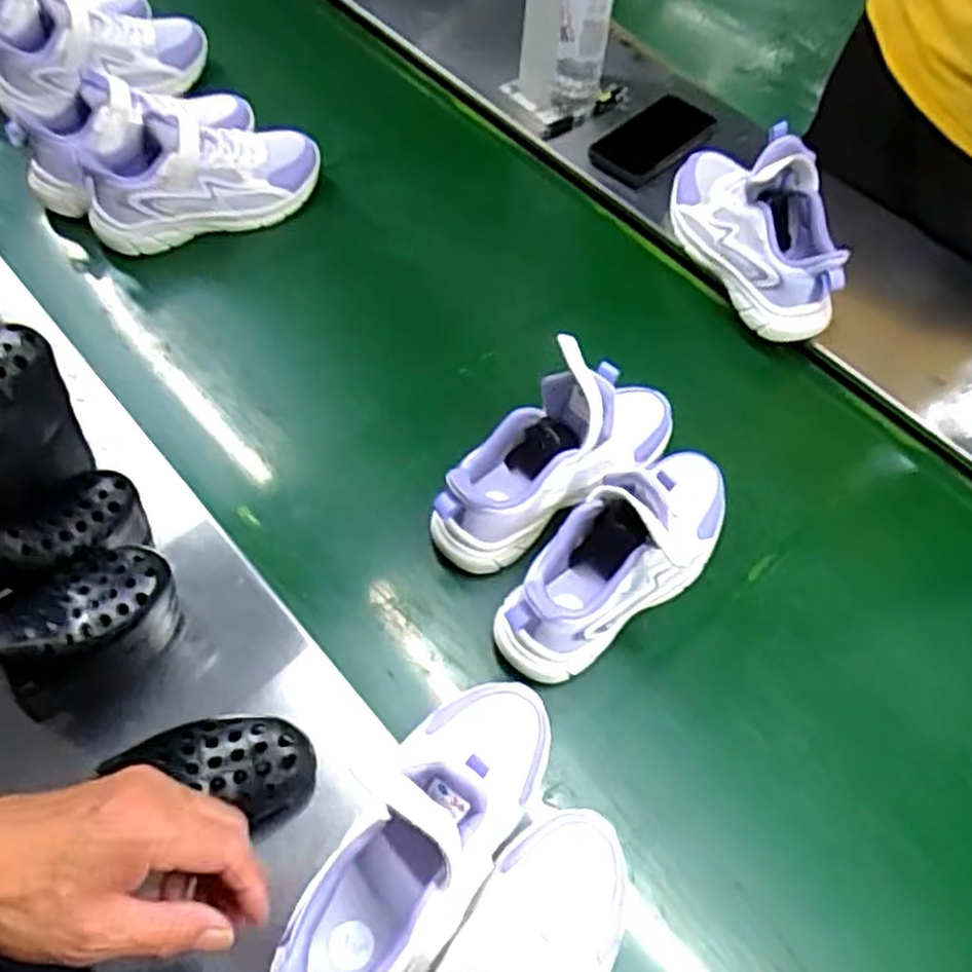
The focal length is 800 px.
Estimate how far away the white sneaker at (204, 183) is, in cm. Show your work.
Edge pixels: (89, 183), (317, 183)
Real span across the view ≈ 24.8 cm
Span in pixels = 317 - 89 = 228 px
Distance from the camera = focal length × real span / span in pixels = 800 × 24.8 / 228 = 87.0 cm
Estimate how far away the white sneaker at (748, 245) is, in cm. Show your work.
Edge pixels: (713, 150), (782, 343)
Real span across the view ≈ 20.4 cm
Span in pixels = √((782 - 713)² + (343 - 150)²) = 205 px
Distance from the camera = focal length × real span / span in pixels = 800 × 20.4 / 205 = 79.6 cm
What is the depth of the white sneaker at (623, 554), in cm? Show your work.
Edge pixels: (507, 663), (716, 464)
Real span across the view ≈ 23.3 cm
Span in pixels = √((716 - 507)² + (663 - 464)²) = 289 px
Distance from the camera = focal length × real span / span in pixels = 800 × 23.3 / 289 = 64.5 cm
